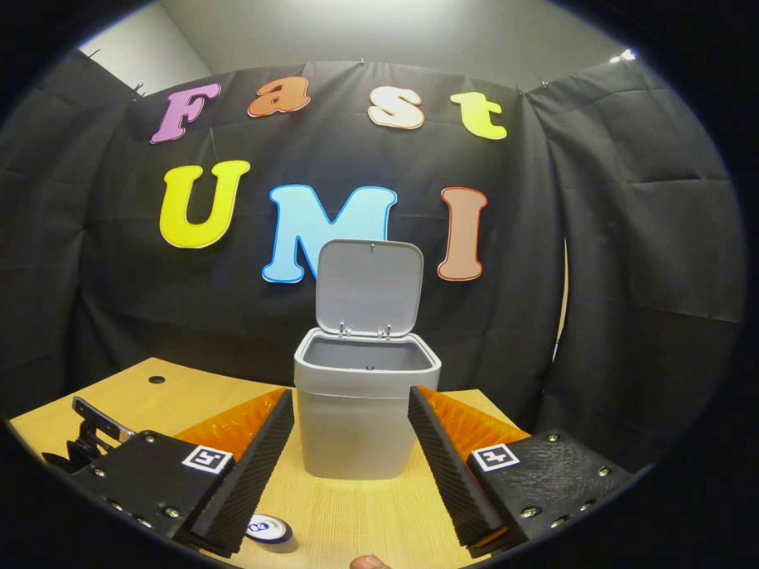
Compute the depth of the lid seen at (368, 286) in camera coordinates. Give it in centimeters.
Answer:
Its depth is about 47.5cm.
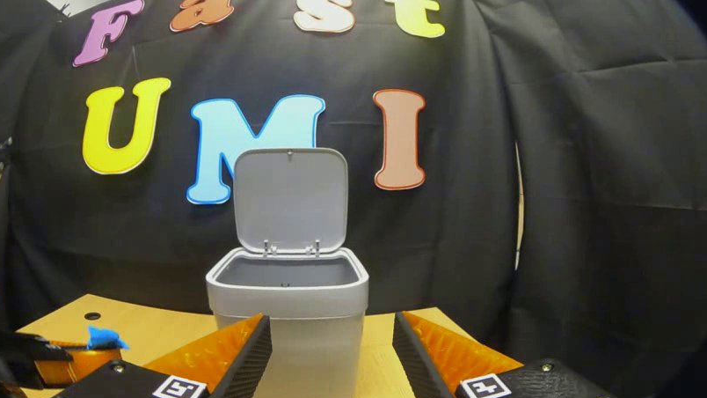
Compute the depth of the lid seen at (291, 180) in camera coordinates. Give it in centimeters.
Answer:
Its depth is about 45.5cm.
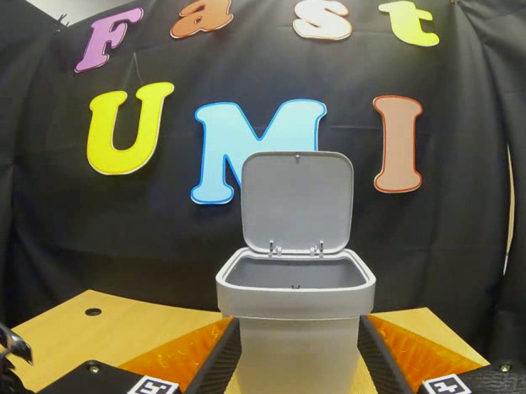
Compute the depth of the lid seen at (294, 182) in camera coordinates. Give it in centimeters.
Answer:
Its depth is about 44.8cm.
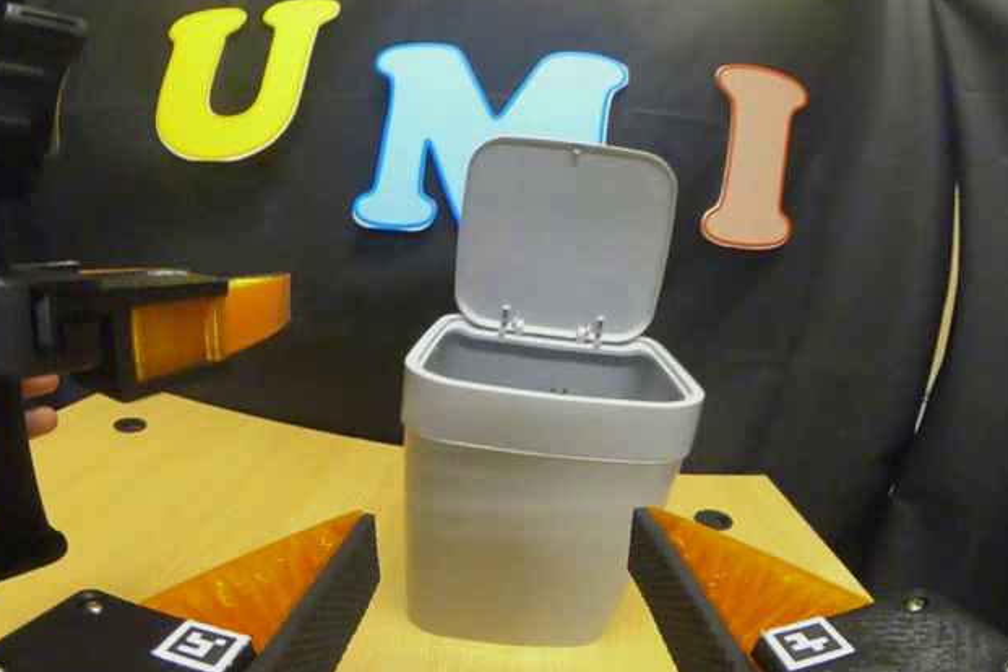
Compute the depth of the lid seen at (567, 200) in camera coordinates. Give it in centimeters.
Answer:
Its depth is about 44.5cm.
